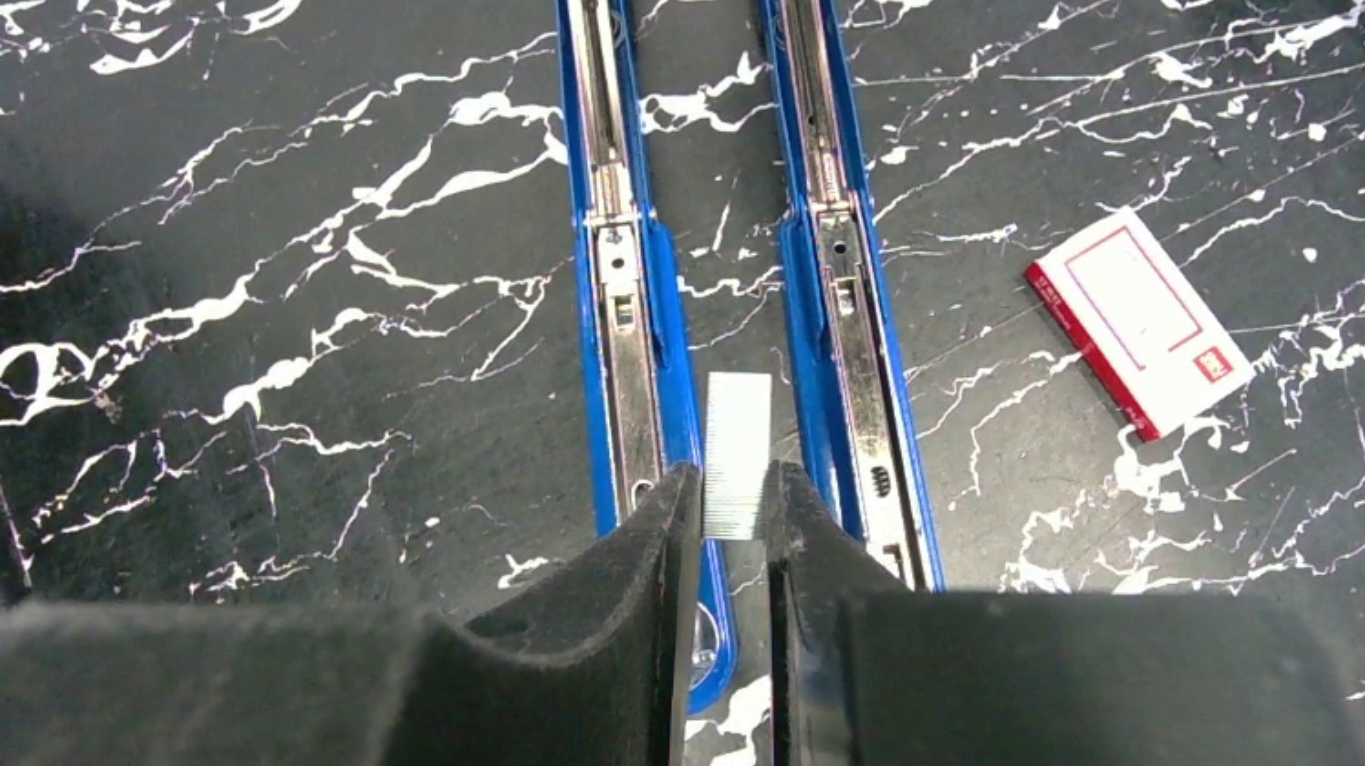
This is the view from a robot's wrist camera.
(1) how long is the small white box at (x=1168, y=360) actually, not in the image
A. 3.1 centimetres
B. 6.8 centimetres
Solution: B. 6.8 centimetres
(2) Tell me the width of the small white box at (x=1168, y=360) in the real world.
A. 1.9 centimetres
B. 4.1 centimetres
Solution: B. 4.1 centimetres
